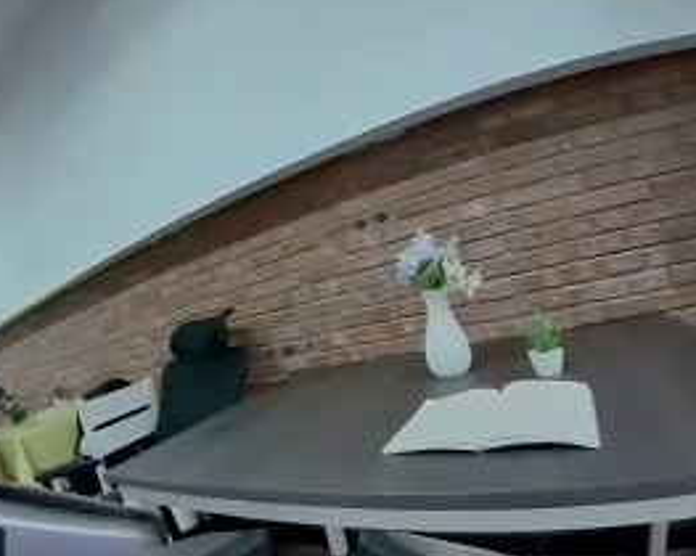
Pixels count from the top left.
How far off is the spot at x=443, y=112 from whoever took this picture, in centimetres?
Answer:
Depth: 112.2 centimetres.
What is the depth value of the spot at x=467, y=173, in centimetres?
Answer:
I'd estimate 117.8 centimetres.
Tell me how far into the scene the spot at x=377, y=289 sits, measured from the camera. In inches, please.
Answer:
51.2 inches.
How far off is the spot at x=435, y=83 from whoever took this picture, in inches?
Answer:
Depth: 42.1 inches.
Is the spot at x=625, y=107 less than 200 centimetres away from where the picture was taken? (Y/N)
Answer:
Y
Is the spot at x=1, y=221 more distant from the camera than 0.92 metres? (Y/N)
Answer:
Y
